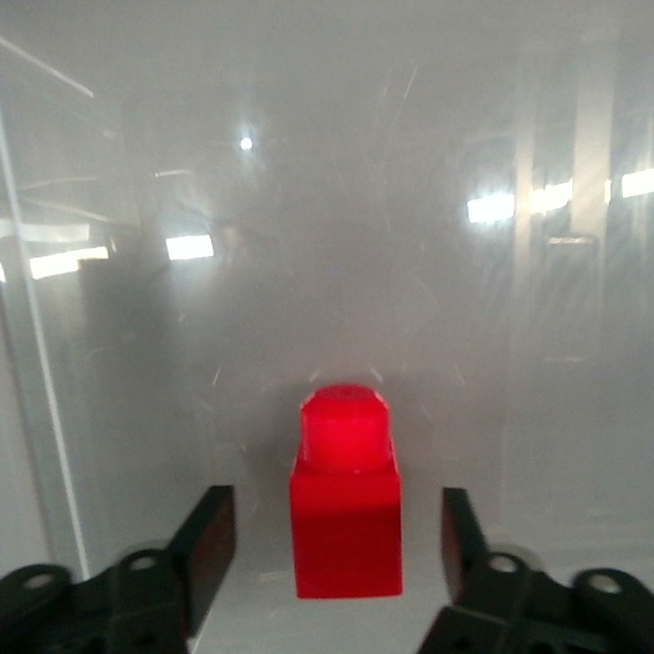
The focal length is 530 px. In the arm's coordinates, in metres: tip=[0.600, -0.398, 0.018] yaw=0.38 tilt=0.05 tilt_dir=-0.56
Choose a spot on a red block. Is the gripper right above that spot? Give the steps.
Red block: pixel (344, 497)
Going straight down, the gripper lands at: (336, 532)
Error right in the image ≈ 0.003 m
Error up in the image ≈ 0.019 m
Image right, in the arm's axes = (cos(yaw), sin(yaw)) = (cos(0.38), sin(0.38)) = (0.929, 0.371)
Image up, in the arm's axes = (-sin(yaw), cos(yaw)) = (-0.371, 0.929)
Move = error right · image right + error up · image up = 0.003 · (0.929, 0.371) + 0.019 · (-0.371, 0.929) = (-0.004, 0.019) m
Goal = tip + move = (0.600, -0.398) + (-0.004, 0.019) = (0.596, -0.379) m
Length of the move = √((-0.004)² + 0.019²) = 0.019 m
Lined up (within 0.02 m)? 0.019 < 0.02, so yes
